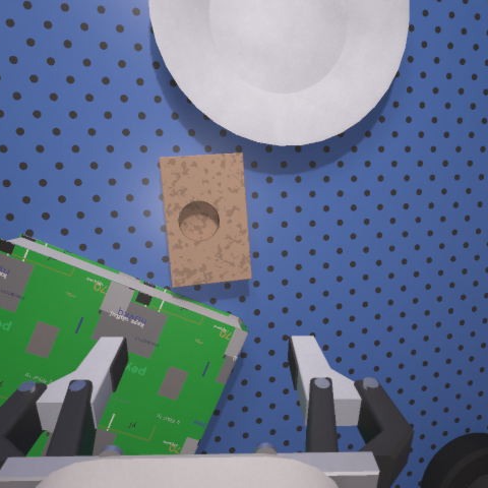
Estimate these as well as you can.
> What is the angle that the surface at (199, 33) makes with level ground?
27°
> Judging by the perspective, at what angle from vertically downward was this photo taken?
12°
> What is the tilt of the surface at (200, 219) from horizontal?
0°
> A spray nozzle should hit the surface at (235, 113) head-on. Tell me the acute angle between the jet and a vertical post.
21°
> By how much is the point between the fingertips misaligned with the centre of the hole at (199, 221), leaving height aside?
4cm
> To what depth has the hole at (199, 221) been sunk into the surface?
1cm
